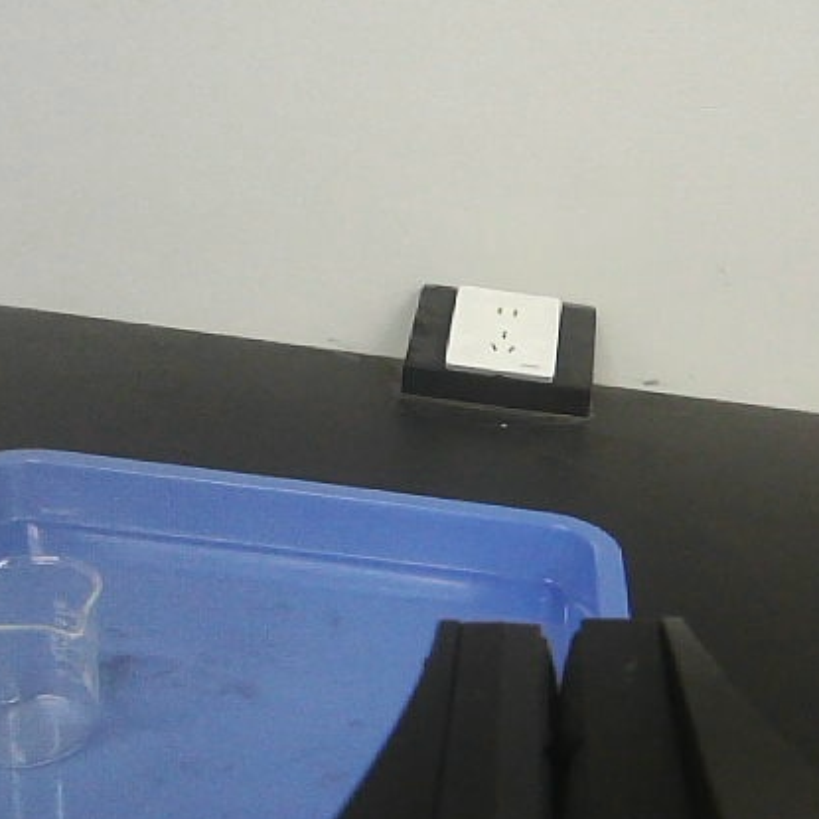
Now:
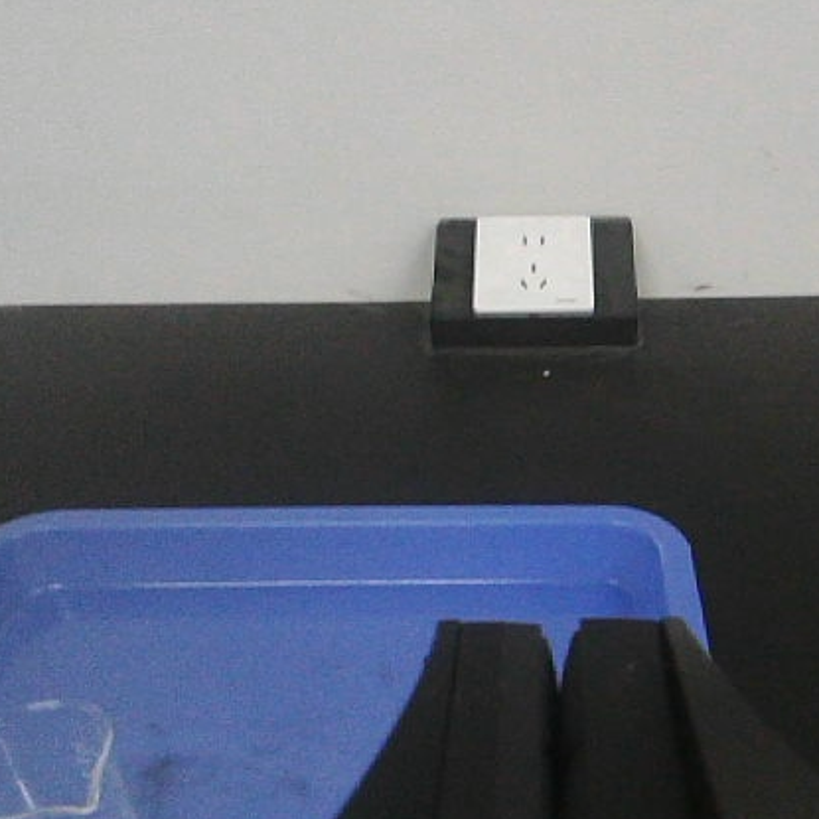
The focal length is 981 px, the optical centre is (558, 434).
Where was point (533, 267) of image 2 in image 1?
[504, 334]
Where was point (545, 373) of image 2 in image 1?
[503, 426]
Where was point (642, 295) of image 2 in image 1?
[596, 380]
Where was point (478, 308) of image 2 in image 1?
[450, 361]
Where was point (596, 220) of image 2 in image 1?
[566, 304]
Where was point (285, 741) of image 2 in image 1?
[235, 657]
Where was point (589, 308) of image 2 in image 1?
[549, 376]
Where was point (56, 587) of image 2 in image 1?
[29, 518]
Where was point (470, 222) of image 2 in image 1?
[452, 289]
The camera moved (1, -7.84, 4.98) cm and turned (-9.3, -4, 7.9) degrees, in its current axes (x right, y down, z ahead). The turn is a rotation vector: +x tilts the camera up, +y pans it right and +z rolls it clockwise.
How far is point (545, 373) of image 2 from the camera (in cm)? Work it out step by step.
Match in image 1: (503, 426)
Lens distortion: small
With the camera's turn undone = (503, 426) rotated by (9.3, 4, -7.9) degrees = (560, 269)
Parallax in y = 269 − 373 = -104 px
Pixels from centre = 269 − 434 = -165 px
Depth = (focal length × move down − pixels from centre × move ahead) / parallax = (981 × (-7.84) − (-165) × 4.98) / (-104) = (-7691.04 − (-821.7)) / (-104) = -6869.34 / (-104) = 66.1 cm
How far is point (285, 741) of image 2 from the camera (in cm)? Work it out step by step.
Match in image 1: (235, 657)
Lens distortion: small
With the camera's turn undone = (235, 657) rotated by (9.3, 4, -7.9) degrees = (338, 527)
Parallax in y = 527 − 741 = -214 px
Pixels from centre = 527 − 434 = 93 px
Depth = (focal length × move down − pixels from centre × move ahead) / parallax = (981 × (-7.84) − 93 × 4.98) / (-214) = (-7691.04 − 463.14) / (-214) = -8154.18 / (-214) = 38.1 cm
